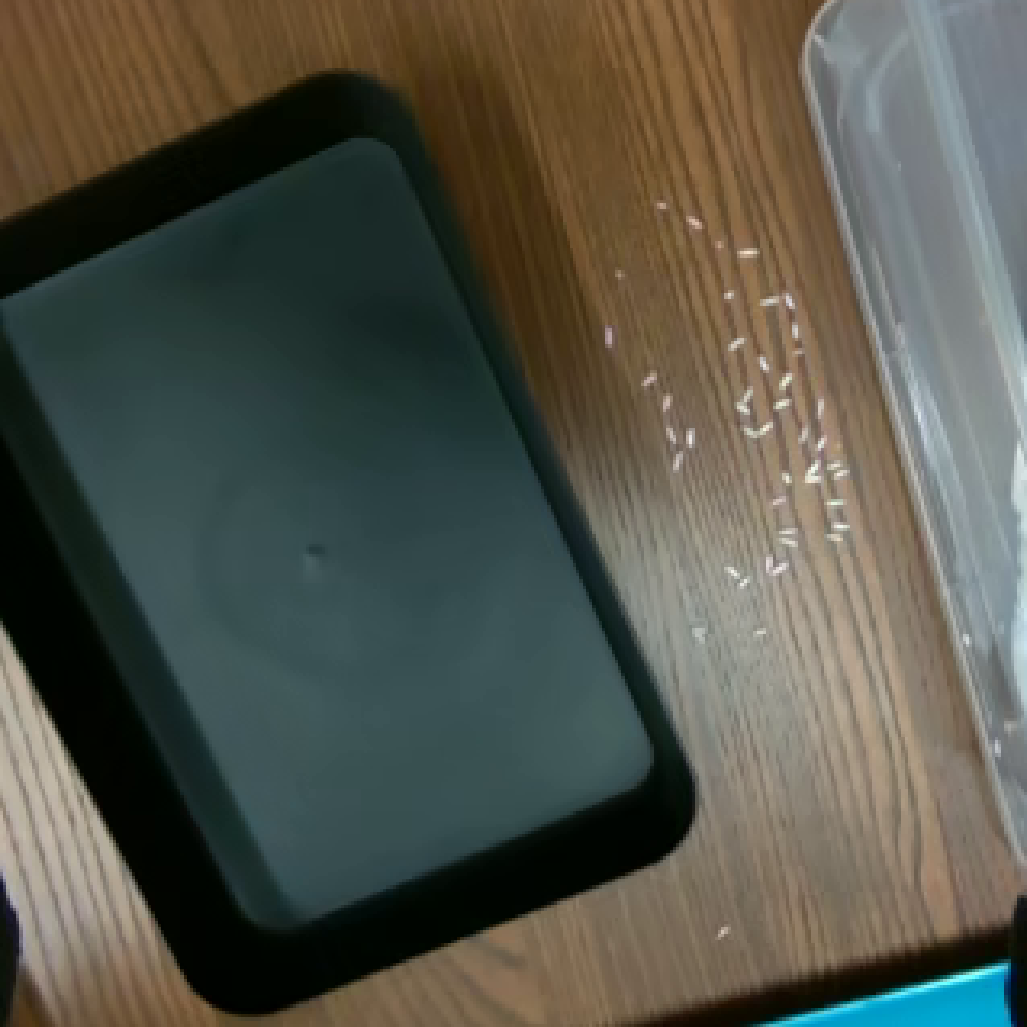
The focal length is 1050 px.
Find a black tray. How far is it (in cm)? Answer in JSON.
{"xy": [197, 371], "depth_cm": 36.4}
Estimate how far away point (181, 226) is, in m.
0.356
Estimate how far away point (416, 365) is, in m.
0.361
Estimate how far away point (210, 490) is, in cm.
37.1
